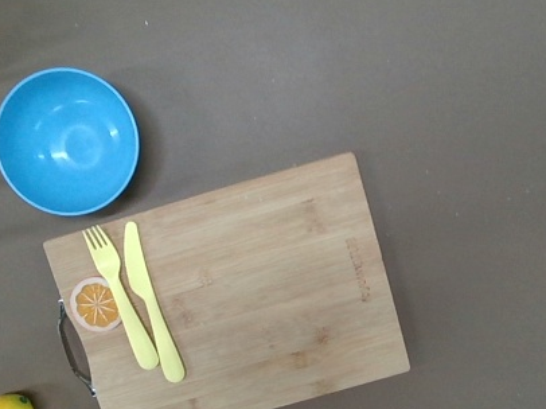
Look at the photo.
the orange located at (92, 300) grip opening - 4.4 cm
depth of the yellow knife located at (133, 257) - 52.8 cm
